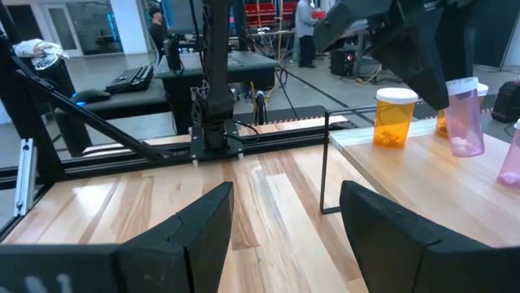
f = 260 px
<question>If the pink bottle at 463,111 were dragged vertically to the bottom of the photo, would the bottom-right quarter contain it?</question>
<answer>Yes.</answer>
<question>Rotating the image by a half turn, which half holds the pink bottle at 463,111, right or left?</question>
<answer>Left.</answer>
